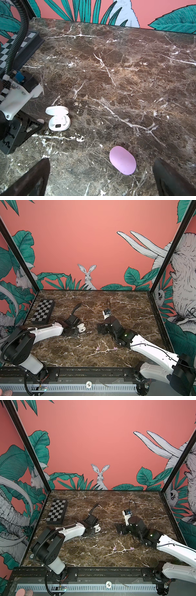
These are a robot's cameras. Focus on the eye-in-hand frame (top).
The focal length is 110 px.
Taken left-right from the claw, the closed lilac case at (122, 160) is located 2 inches right.
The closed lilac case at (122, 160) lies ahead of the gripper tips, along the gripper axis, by 4 inches.
